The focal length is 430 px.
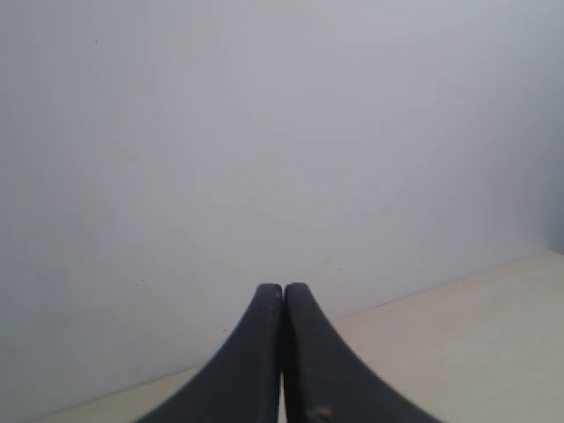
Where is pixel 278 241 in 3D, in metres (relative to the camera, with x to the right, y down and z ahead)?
(-0.003, 0.074, 0.664)

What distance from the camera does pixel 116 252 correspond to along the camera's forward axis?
654 mm

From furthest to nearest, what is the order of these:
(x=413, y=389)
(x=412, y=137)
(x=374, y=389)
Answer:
(x=412, y=137)
(x=413, y=389)
(x=374, y=389)

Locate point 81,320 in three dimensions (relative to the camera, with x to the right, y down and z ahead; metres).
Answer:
(-0.313, 0.199, 0.687)

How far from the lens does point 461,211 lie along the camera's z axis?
665mm

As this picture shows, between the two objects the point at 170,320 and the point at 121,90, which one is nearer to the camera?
the point at 121,90

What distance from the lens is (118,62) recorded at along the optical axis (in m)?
0.558

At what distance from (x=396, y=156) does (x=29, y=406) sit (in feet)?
2.388

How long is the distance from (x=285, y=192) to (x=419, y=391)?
305 millimetres

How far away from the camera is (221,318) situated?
2.299 feet

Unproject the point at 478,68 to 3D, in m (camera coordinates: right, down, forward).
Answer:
(0.266, -0.169, 0.591)

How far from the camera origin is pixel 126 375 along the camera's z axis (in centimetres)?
72.3

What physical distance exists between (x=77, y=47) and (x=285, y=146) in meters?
0.294

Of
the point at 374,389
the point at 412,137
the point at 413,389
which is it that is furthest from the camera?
the point at 412,137

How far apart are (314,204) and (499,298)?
11.53 inches

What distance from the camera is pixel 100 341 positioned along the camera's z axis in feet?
2.299

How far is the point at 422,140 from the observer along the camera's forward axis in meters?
0.624

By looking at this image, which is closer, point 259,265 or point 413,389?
point 413,389

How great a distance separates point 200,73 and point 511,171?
0.470 metres

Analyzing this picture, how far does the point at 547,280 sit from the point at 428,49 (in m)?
0.366

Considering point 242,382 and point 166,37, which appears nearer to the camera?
point 242,382

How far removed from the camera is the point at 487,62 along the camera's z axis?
0.589 m

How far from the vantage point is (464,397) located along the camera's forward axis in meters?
0.458
